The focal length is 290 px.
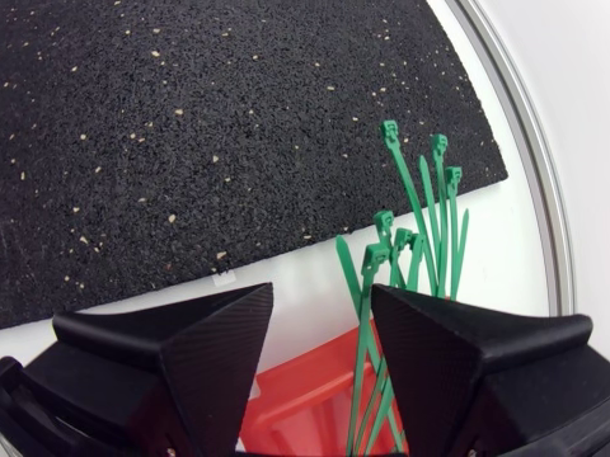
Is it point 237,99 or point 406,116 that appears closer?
point 237,99

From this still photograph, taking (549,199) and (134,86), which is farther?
(549,199)

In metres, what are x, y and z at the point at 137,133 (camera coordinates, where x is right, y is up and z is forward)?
(-0.112, 0.061, 0.161)

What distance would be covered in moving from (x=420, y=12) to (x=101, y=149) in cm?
36.6

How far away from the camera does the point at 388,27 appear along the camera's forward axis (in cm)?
23.8

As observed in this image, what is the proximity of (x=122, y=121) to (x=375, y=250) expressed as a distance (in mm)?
179

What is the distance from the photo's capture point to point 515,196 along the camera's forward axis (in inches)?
11.52

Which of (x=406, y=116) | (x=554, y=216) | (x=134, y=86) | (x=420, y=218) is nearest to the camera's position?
(x=420, y=218)

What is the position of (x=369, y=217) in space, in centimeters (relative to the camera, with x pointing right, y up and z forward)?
(4.6, 0.8, 20.6)

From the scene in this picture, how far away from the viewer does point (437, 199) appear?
22.8cm

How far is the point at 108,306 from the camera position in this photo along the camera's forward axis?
15.2 cm

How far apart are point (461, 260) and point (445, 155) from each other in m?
0.133

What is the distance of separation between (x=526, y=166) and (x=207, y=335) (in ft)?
1.378

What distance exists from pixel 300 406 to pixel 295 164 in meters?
0.149

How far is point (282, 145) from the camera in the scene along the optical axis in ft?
0.627

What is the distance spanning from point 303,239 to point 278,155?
0.192ft

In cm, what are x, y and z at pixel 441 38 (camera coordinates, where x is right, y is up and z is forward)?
(16.2, 22.9, 26.5)

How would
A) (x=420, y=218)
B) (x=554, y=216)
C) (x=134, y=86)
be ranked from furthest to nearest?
(x=554, y=216) → (x=134, y=86) → (x=420, y=218)

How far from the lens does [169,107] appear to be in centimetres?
16.9

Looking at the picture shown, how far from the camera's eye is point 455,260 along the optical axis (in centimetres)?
14.4

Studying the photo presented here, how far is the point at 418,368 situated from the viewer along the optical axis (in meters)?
0.075

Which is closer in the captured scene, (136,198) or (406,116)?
(136,198)

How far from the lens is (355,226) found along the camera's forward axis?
202 mm
